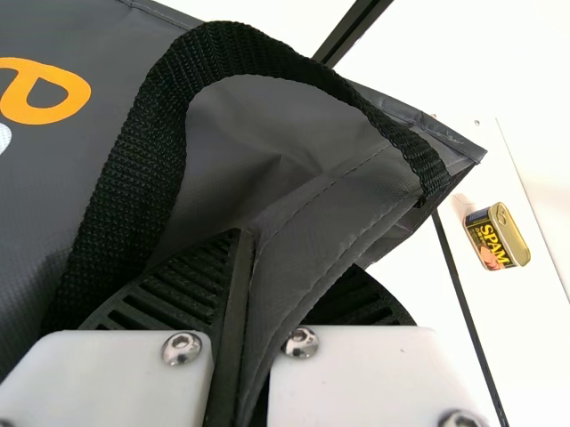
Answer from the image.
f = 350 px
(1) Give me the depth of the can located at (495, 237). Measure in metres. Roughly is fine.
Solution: ~0.50 metres
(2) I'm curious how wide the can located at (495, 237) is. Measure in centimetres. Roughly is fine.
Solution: ~7 centimetres
